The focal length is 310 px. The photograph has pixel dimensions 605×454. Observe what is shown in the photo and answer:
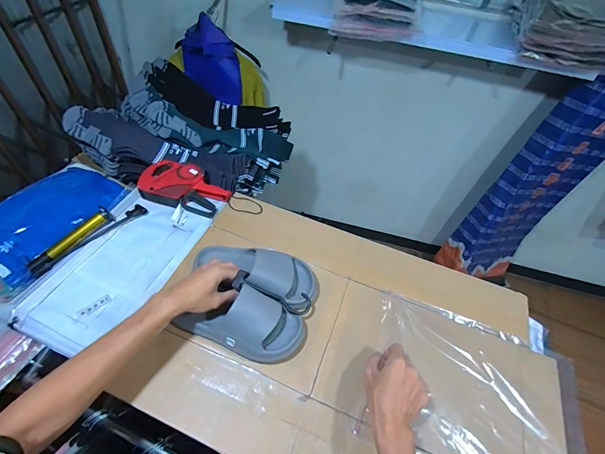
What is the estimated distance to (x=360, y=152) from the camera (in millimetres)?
1792

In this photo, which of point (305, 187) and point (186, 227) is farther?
point (305, 187)

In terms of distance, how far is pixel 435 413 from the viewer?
542 millimetres

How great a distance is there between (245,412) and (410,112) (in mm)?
1545

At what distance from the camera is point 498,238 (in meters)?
1.534

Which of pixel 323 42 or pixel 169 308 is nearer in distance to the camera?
pixel 169 308

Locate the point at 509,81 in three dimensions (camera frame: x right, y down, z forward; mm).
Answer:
(908, -638, 1349)

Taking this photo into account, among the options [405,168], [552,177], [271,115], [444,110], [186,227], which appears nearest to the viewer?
[186,227]

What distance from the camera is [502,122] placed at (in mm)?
1462

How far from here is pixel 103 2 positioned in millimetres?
1574

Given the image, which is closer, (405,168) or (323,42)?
(323,42)

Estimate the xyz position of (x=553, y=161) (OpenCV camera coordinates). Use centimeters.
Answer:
(102.0, -26.7, 125.0)

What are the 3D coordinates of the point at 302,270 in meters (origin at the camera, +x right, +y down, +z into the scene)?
(0.000, 0.094, 0.655)

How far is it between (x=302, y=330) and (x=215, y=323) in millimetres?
162

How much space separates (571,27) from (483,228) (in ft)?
2.597

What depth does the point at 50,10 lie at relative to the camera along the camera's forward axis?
1495mm

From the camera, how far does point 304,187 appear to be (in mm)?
1934

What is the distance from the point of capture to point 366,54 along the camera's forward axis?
1412 mm

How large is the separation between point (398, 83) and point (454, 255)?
911mm

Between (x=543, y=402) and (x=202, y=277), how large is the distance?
66.5 cm

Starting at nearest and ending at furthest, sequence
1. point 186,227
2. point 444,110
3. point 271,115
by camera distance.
point 186,227, point 271,115, point 444,110

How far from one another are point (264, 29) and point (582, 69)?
125.9 centimetres

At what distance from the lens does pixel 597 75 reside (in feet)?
3.356
